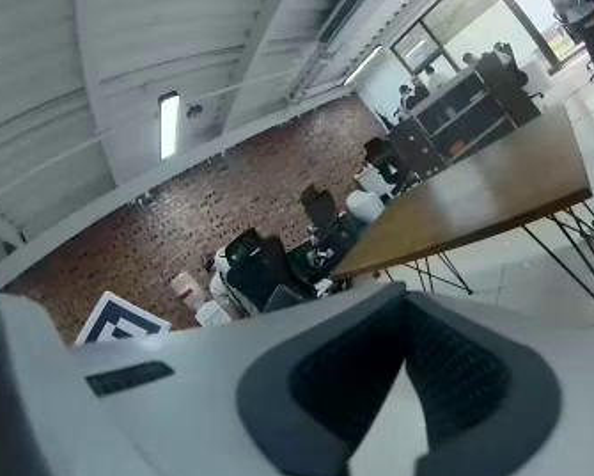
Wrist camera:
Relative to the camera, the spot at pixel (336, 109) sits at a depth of four hundred seventy-seven centimetres.
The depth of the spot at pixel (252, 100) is three hundred fifty-seven centimetres.
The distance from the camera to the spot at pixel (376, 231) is one hundred eight centimetres.
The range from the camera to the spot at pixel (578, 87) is one hundred forty-three centimetres.
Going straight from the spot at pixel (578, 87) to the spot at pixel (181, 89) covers four hundred thirty-one centimetres.
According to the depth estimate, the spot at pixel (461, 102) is one hundred sixty-eight centimetres from the camera.
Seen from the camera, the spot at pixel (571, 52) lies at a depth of one hundred eighty-three centimetres.
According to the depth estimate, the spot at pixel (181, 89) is two hundred fifty-eight centimetres from the camera.
